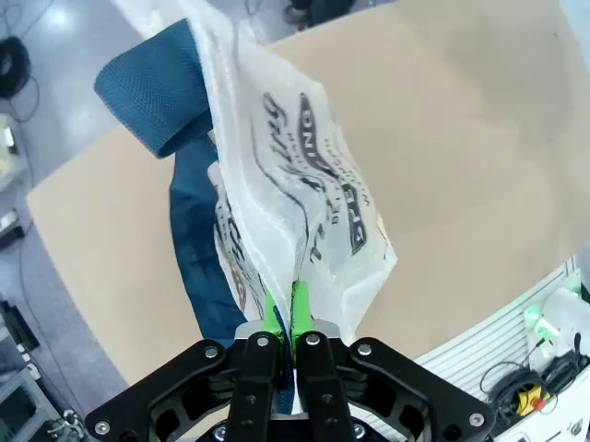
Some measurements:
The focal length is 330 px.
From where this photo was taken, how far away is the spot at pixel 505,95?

47.9 cm

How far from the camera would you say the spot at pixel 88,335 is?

144.9 cm

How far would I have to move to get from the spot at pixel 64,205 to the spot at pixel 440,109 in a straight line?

65.8 cm

